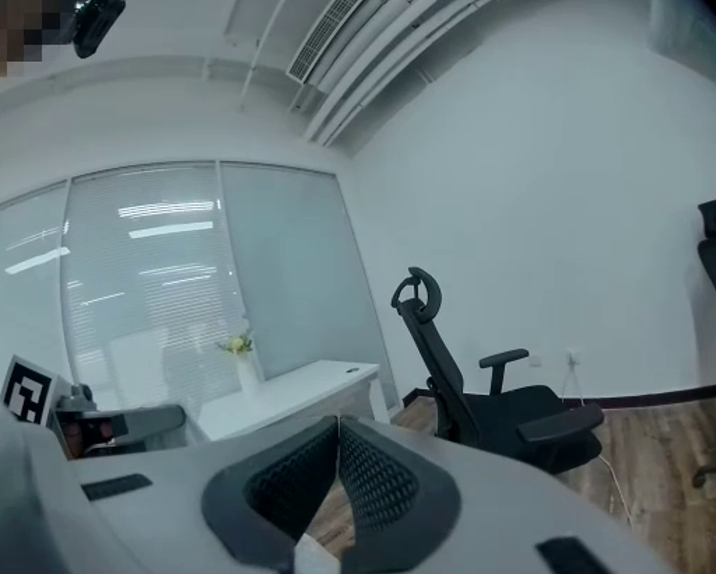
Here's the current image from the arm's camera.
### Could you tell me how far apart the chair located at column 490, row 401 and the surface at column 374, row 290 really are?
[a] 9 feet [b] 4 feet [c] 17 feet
[b]

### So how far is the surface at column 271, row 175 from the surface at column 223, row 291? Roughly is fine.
3 feet

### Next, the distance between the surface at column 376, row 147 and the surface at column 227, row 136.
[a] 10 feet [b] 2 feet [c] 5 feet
[c]

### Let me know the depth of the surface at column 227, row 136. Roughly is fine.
5 feet

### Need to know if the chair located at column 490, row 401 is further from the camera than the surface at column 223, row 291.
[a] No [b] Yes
[a]

